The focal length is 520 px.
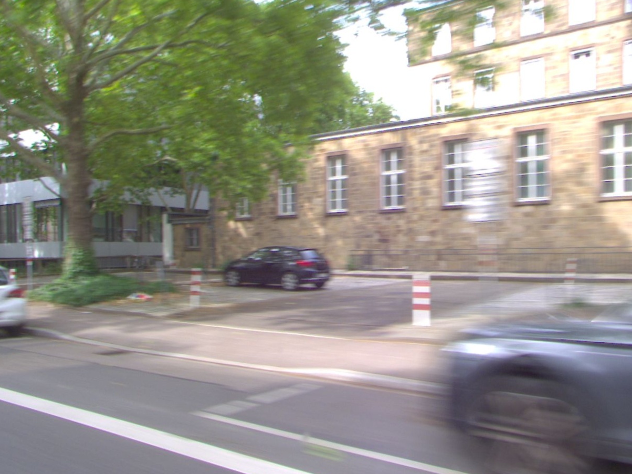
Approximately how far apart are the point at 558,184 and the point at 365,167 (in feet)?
33.2

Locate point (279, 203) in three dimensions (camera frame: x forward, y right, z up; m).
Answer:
(31.39, -2.10, 1.93)

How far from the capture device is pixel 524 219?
72.6 ft

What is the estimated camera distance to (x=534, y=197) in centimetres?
2208

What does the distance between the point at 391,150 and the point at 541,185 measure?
794 cm

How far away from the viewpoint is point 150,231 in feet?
155

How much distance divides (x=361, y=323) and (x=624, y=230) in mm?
14751

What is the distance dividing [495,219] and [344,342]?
3.33 metres

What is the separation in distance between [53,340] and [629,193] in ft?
66.5

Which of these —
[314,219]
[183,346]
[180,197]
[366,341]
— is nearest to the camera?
[366,341]

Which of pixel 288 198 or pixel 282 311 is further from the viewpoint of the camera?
pixel 288 198

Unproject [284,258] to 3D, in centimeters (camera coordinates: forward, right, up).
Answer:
(1794, -105, -72)

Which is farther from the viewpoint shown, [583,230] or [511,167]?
[511,167]

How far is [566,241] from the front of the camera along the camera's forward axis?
2100 cm

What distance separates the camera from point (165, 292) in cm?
1625

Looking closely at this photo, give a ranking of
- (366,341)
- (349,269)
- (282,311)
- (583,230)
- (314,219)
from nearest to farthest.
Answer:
1. (366,341)
2. (282,311)
3. (583,230)
4. (349,269)
5. (314,219)

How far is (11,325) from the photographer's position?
37.1 ft

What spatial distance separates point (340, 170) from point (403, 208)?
4.58 m

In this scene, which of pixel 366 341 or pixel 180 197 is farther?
pixel 180 197

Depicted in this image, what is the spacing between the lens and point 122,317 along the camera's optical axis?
505 inches

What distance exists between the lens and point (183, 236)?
121 ft

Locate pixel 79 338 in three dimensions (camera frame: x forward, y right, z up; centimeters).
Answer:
(1074, -459, -193)

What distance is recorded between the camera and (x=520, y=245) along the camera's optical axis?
22.2 meters
